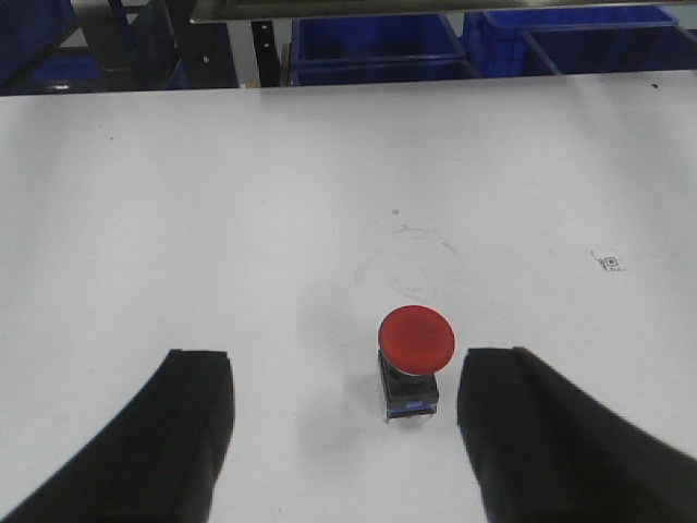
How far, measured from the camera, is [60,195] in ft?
1.411

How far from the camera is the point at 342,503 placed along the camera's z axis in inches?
11.71

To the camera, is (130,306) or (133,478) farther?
(130,306)

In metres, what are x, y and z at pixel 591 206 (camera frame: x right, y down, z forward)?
(0.194, -0.032, 0.431)

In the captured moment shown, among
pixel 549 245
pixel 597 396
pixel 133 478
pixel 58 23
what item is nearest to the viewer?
pixel 133 478

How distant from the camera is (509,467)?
8.2 cm

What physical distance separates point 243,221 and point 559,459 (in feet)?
1.169

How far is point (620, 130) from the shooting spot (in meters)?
0.490

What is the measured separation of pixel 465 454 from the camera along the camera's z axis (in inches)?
12.32

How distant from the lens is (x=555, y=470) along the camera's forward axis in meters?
0.079

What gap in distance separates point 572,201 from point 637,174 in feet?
0.226

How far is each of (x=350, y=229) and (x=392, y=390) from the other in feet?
0.485

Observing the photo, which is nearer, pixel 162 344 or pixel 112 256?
pixel 162 344

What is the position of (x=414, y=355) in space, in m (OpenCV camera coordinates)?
(0.033, 0.054, 0.264)

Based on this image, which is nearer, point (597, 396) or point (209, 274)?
point (597, 396)

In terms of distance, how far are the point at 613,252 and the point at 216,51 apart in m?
0.476

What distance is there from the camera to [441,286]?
38.5cm

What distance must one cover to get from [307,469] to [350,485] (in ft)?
0.084

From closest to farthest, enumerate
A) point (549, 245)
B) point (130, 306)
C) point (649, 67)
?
point (130, 306)
point (549, 245)
point (649, 67)

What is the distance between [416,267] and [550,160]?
167 mm

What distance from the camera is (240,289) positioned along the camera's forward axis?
1.248 ft

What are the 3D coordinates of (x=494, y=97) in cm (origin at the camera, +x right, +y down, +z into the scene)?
(14.2, -14.4, 52.2)

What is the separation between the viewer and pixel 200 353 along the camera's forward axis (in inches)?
4.33
